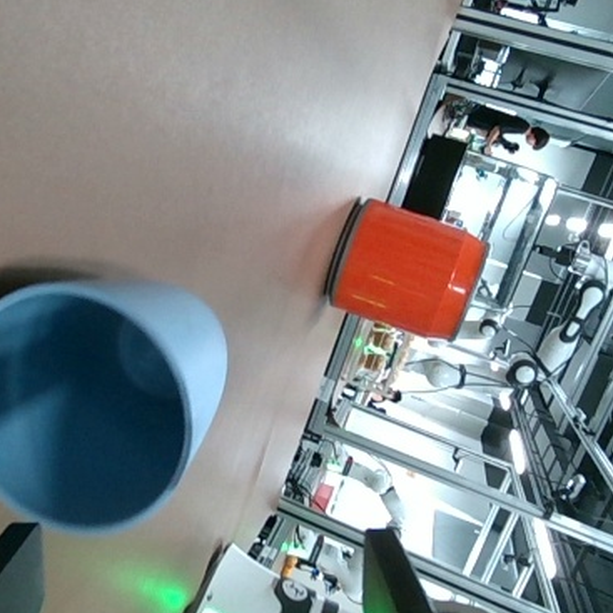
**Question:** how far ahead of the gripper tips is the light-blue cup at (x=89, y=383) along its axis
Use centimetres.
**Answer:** 10.4

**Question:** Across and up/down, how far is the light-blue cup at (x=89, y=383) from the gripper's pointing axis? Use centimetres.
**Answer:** left by 5.3, up by 3.0

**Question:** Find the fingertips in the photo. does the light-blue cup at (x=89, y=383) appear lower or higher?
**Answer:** higher

